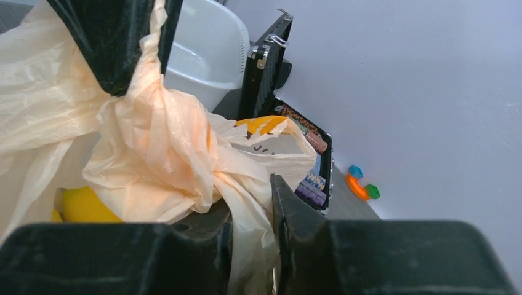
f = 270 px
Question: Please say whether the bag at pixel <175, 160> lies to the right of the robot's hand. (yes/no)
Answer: no

